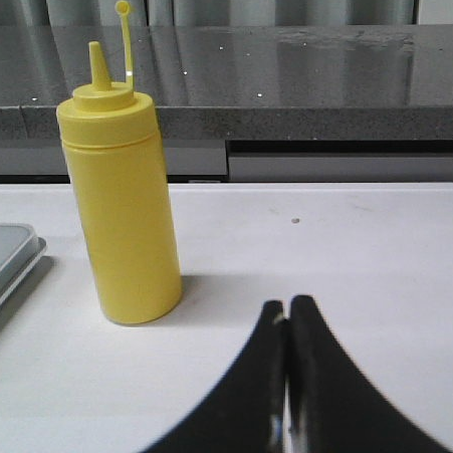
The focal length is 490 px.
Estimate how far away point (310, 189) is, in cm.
57.7
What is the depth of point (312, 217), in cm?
52.0
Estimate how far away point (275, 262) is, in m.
0.446
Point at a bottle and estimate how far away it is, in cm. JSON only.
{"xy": [111, 139], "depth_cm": 30.3}
